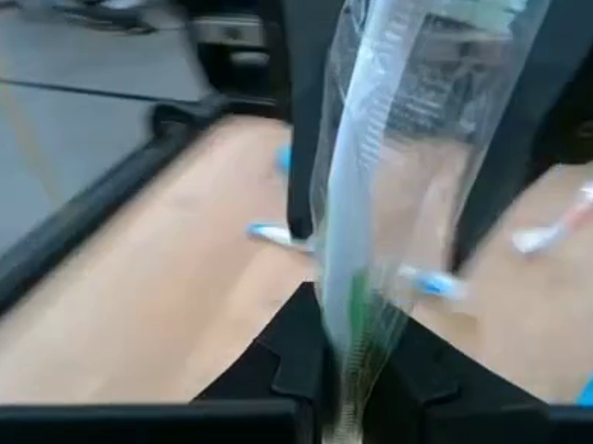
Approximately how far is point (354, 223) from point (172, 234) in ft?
1.305

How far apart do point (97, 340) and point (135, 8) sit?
4280 millimetres

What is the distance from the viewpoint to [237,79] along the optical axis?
19.1cm

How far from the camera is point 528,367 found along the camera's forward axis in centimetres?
33.0

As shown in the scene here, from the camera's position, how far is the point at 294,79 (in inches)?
5.11

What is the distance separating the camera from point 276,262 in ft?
1.388

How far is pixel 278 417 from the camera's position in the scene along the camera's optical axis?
0.036 meters

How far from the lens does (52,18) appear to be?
178.05 inches

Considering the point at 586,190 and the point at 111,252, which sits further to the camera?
the point at 586,190

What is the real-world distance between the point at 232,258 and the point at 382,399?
360 mm

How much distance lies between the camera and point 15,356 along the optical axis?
1.140 ft

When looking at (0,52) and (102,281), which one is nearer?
(102,281)

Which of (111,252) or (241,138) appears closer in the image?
(111,252)

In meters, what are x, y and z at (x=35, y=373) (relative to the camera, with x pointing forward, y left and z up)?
(0.335, 0.180, -0.105)

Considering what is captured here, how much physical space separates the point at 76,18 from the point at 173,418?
523.2 centimetres

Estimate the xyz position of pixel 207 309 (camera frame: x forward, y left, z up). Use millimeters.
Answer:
(380, 69, -68)

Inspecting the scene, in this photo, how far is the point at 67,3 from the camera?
432.5cm
